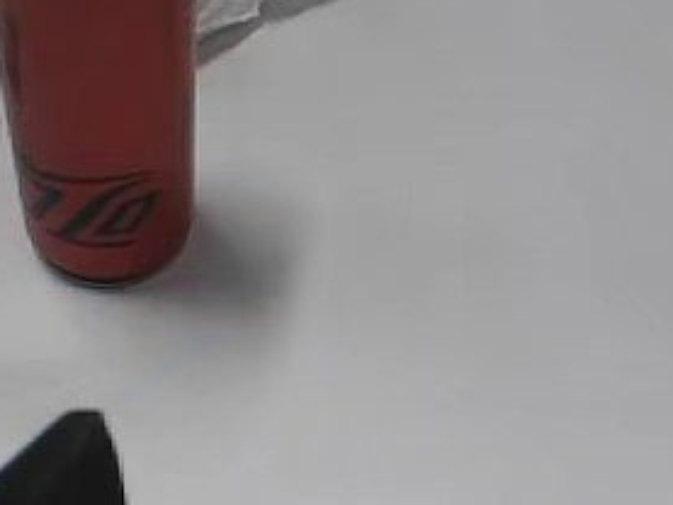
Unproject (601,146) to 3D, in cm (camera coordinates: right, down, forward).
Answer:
(10.5, -4.2, 46.7)

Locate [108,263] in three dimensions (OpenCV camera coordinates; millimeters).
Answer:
(-73, 4, 390)

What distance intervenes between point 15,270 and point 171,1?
127mm

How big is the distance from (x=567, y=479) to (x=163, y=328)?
5.48 inches

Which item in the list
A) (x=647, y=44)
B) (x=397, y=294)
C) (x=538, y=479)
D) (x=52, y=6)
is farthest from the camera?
(x=647, y=44)

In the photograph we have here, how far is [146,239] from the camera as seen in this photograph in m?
0.389

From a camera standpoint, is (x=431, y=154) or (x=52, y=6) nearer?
(x=52, y=6)

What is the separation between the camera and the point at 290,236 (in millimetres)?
424

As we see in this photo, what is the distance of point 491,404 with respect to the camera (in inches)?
15.31

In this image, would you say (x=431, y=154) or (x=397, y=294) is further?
(x=431, y=154)

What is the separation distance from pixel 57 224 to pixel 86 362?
0.147 ft

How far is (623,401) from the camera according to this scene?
1.293 feet

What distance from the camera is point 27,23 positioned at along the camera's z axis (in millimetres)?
313

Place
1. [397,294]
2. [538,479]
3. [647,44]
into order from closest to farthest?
1. [538,479]
2. [397,294]
3. [647,44]

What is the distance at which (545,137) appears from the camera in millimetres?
467

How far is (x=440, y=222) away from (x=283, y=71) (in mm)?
94

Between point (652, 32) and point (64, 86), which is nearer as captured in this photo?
point (64, 86)

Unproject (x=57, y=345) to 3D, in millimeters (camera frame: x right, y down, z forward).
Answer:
(-88, 30, 388)

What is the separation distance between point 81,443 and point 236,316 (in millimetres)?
290

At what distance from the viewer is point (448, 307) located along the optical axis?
41.1 cm

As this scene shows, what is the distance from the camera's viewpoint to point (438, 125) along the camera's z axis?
46.5 centimetres

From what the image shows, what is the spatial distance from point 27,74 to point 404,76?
18.9 centimetres

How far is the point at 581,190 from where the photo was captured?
452 mm
